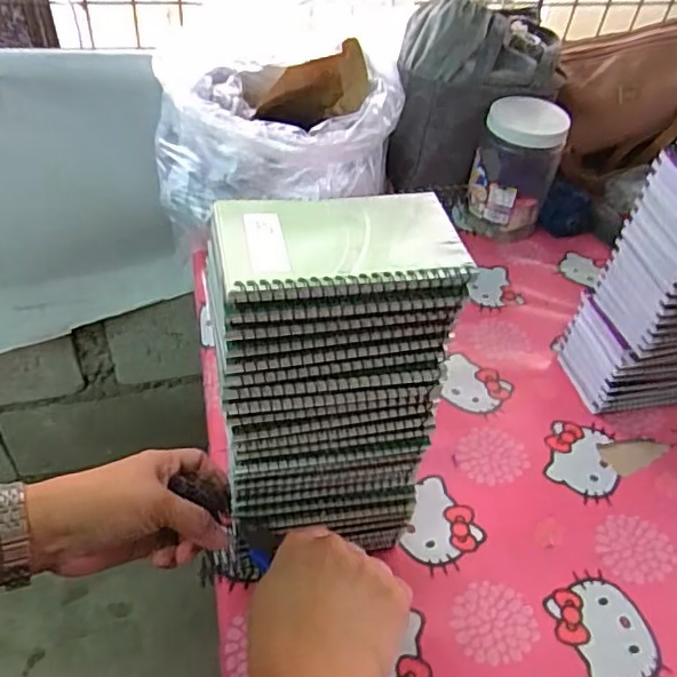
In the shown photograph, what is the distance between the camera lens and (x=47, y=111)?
0.812 metres

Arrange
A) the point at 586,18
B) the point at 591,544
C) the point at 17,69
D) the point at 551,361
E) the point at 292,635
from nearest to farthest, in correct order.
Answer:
the point at 292,635
the point at 591,544
the point at 551,361
the point at 17,69
the point at 586,18

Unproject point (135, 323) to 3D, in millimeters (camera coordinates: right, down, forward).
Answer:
(-331, -25, 1037)

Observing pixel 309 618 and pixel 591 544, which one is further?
pixel 591 544

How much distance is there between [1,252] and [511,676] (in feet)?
2.709

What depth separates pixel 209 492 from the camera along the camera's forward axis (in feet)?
1.509

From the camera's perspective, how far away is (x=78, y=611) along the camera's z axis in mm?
1156

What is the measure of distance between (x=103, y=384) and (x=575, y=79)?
2.931ft

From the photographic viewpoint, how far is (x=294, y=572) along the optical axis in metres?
0.355

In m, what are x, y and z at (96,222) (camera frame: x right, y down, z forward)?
(-0.350, -0.168, 0.922)

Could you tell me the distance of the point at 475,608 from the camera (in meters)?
0.496

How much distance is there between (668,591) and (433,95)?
575 mm

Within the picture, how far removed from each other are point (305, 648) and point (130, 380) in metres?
0.883

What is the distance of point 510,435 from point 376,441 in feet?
0.802

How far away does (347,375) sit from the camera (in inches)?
14.44

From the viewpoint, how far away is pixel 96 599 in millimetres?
1169

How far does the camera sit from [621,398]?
637 mm

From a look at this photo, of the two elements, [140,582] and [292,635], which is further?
[140,582]

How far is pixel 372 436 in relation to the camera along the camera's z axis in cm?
41.0

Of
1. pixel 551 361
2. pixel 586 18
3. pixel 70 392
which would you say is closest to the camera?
pixel 551 361

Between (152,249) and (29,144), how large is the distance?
0.716 feet

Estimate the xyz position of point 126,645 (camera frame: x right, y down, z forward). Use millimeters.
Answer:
(-377, 545, 1130)

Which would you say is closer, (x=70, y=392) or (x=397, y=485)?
(x=397, y=485)
